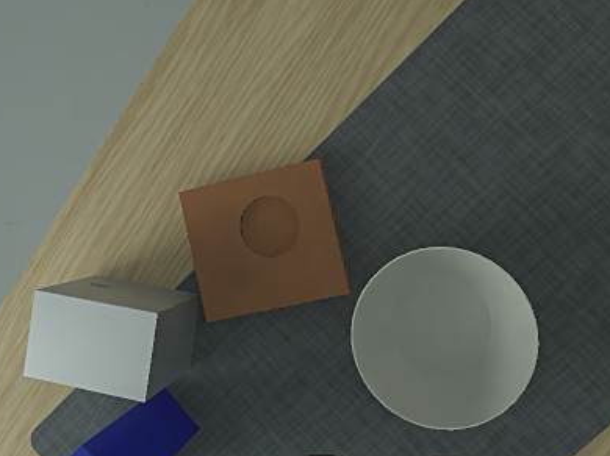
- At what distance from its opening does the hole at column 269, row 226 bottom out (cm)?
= 0.6
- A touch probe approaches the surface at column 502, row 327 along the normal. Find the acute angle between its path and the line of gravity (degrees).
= 50
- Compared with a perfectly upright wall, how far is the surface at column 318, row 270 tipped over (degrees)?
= 90
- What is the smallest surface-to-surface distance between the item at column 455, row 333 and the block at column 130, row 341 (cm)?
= 12.9
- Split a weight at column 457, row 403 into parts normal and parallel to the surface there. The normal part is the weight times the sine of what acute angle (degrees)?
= 27
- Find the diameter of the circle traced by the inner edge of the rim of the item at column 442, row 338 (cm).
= 12.0
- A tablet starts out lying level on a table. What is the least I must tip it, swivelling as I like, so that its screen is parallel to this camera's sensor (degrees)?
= 10
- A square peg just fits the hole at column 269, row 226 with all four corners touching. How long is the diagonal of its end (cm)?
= 4.8
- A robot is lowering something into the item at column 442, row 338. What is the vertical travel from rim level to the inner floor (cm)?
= 5.2
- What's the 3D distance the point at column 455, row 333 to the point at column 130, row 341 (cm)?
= 23.5
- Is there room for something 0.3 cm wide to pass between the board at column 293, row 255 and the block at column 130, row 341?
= Yep.
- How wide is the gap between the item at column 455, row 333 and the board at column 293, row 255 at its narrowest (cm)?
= 2.1
